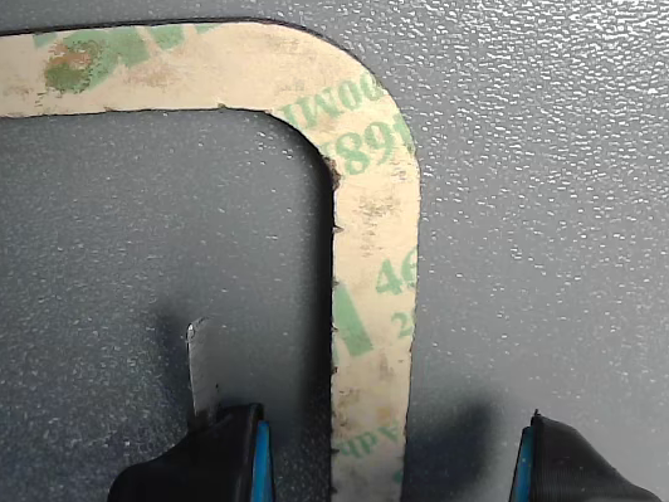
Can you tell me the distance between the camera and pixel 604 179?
0.388 ft

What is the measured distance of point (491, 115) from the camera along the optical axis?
0.373ft

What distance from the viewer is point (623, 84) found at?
0.370ft

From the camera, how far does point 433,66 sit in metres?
0.11

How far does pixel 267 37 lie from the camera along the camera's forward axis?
103 millimetres

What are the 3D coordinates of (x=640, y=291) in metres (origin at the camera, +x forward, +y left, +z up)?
(0.126, -0.047, -0.006)

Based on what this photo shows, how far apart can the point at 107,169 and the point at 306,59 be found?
3.1cm

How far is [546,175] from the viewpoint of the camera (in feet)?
0.39

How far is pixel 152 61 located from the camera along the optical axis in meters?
0.10

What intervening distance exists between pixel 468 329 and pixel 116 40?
0.07 m

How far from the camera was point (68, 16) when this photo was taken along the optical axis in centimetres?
10.4

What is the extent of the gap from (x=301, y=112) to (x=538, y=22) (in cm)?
3.4

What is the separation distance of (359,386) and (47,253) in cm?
4.9

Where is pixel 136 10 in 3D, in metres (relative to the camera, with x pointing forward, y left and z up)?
(0.104, 0.025, 0.031)

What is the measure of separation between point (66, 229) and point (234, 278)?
0.03m

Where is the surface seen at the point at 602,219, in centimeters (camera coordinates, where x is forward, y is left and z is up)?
(12.1, -3.9, 0.5)

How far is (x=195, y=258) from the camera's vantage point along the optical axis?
119 millimetres
